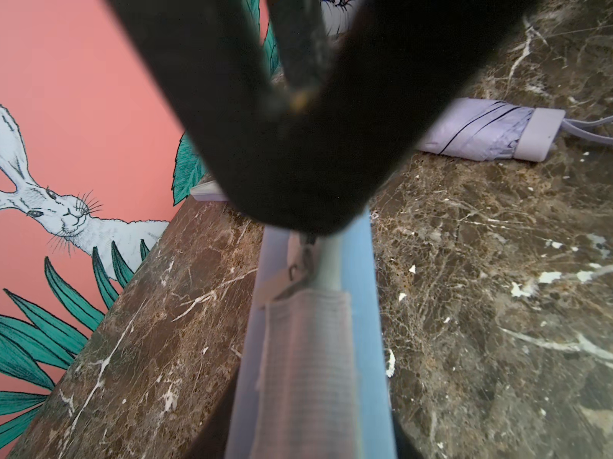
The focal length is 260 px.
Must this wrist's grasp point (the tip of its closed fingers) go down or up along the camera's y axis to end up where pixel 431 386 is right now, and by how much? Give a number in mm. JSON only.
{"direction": "down", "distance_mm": 69}

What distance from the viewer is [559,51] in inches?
12.38

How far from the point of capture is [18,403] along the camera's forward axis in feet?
1.34

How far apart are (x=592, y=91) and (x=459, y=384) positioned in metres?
0.31

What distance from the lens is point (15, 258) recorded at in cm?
37.8

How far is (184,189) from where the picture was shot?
0.56 m

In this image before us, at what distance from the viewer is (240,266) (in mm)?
367

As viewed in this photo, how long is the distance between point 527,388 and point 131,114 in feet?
2.08

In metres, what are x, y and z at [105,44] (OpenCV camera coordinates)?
(-0.343, -0.297, 0.418)

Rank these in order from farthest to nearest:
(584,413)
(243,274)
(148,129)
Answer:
(148,129)
(243,274)
(584,413)

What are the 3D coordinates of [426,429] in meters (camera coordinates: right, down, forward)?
(0.090, 0.141, 0.202)

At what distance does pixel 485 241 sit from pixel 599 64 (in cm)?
22.9

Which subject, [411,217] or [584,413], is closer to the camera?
[584,413]

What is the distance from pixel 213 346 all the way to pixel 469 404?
26.7cm

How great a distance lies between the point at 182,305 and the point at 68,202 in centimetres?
26.5

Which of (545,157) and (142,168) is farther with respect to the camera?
(142,168)

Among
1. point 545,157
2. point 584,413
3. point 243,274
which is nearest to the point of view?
point 584,413

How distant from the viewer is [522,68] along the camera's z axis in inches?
12.84

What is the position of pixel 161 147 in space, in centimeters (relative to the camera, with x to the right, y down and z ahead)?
(-29.8, -15.8, 51.3)

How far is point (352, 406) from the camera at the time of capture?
42 mm

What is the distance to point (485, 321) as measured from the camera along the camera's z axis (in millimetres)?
220

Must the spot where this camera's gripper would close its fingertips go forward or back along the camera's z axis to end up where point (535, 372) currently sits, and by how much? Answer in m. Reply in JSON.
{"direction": "forward", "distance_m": 0.098}

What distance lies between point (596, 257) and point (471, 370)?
0.13 meters

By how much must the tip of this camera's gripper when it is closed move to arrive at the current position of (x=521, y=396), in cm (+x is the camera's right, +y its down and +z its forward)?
(15.5, 6.2, 9.5)

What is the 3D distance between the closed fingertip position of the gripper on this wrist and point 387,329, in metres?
0.17

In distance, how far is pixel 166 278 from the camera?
426 millimetres

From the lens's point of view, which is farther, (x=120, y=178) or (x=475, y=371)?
(x=120, y=178)
